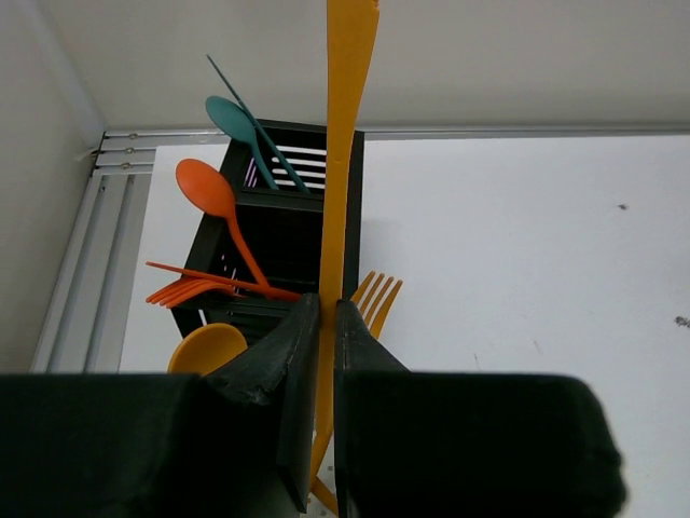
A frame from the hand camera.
**Tell me the distance between the camera and the surface at (11,166). Give it in centimeters. Digits only.**
38.2

**How far into the scene is the surface at (461,176), counting from the camera (centimeters)? Digits only.**
53.8

**Please determine whether the surface at (665,113) is closer to the camera than the surface at (530,266). True or false?**
False.

**Camera-to-surface at (110,133) range (centimeters)? Digits only.**
55.5

